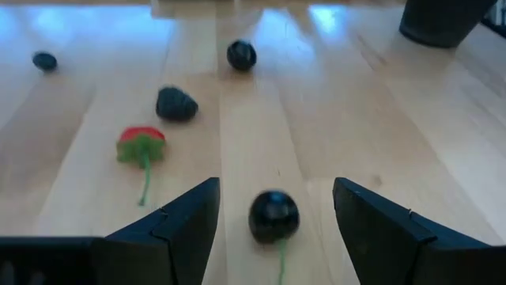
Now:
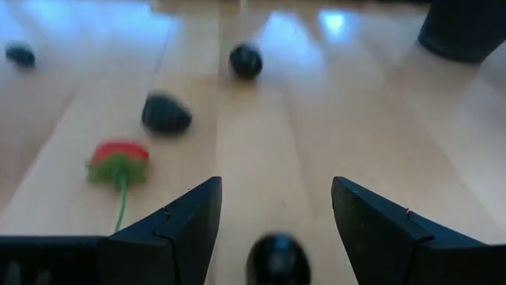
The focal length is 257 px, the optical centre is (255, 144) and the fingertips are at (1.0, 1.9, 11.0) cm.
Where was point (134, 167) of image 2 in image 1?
[154, 147]
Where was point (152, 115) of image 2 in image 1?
[165, 105]
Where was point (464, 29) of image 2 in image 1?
[438, 18]
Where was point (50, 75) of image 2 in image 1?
[72, 77]
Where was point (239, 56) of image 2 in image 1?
[236, 52]
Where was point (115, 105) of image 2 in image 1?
[131, 99]
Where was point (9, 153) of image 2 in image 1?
[49, 141]
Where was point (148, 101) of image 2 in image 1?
[160, 94]
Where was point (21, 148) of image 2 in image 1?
[58, 137]
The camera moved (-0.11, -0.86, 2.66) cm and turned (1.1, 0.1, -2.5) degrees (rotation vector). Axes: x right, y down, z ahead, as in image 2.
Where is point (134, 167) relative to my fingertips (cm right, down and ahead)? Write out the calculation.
Match in image 1: (154, 147)
Lens distortion: small
Without the rotation = (154, 147) rotated by (-1.1, -0.1, 2.5) degrees = (153, 148)
Parallax in x = 153 − 134 = 19 px
Pixels from centre = 153 − 255 = -102 px
Depth = (focal length × move right − pixels from centre × move ahead) ÷ parallax = (257 × (-0.11) − (-102) × 2.66) ÷ 19 = (-28.27 − (-271.32)) ÷ 19 = 243.05 ÷ 19 = 12.8 cm
Right of the camera = (x − centre x) × depth ÷ focal length = (134 − 255) × 12.8 ÷ 257 = -6.0 cm
Down from the camera = (y − centre y) × depth ÷ focal length = (167 − 144) × 12.8 ÷ 257 = 1.1 cm
From the fingertips = (right, down, depth) − fingertips = (-6.0, 1.1, 12.8) − (1.0, 1.9, 11.0) = (-7.0, -0.8, 1.8) cm
Would closing now pinch that exact spot? no
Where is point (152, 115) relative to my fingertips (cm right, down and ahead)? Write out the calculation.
Match in image 1: (165, 105)
Lens distortion: small
Without the rotation = (165, 105) rotated by (-1.1, -0.1, 2.5) degrees = (166, 106)
Parallax in x = 166 − 152 = 14 px
Pixels from centre = 166 − 255 = -89 px
Depth = (focal length × move right − pixels from centre × move ahead) ÷ parallax = (257 × (-0.11) − (-89) × 2.66) ÷ 14 = (-28.27 − (-236.74)) ÷ 14 = 208.47 ÷ 14 = 14.9 cm
Right of the camera = (x − centre x) × depth ÷ focal length = (152 − 255) × 14.9 ÷ 257 = -6.0 cm
Down from the camera = (y − centre y) × depth ÷ focal length = (115 − 144) × 14.9 ÷ 257 = -1.7 cm
From the fingertips = (right, down, depth) − fingertips = (-6.0, -1.7, 14.9) − (1.0, 1.9, 11.0) = (-7.0, -3.6, 3.9) cm
Would closing now pinch that exact spot? no
